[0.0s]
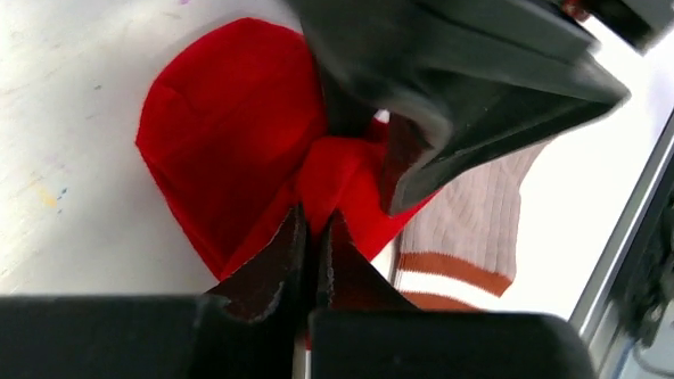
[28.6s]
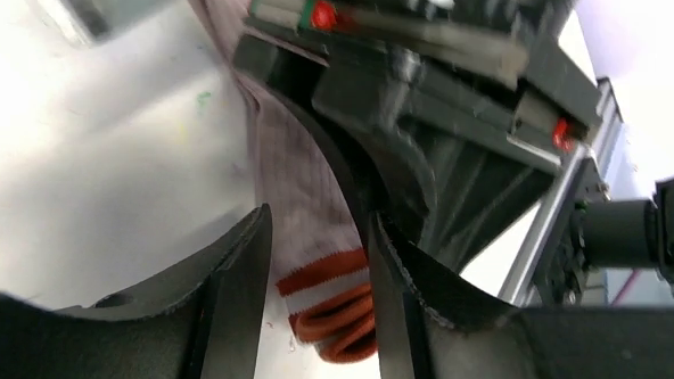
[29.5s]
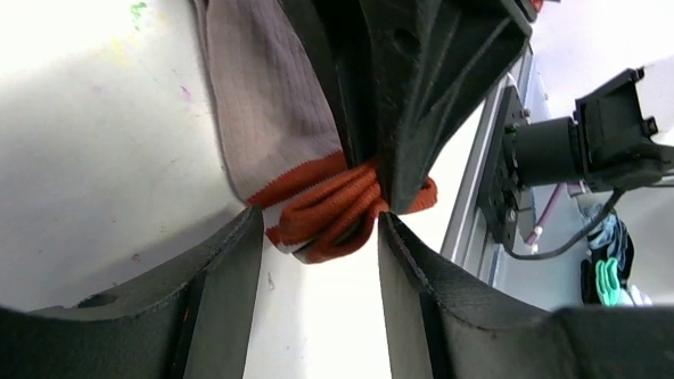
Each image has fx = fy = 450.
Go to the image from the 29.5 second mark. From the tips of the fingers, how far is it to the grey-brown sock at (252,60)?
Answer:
~74 mm.
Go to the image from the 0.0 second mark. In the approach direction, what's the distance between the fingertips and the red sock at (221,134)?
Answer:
~17 mm.
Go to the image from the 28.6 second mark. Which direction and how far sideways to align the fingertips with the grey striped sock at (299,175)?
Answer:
Left by 11 mm.
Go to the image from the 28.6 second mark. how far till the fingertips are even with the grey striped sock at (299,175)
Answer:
~40 mm.
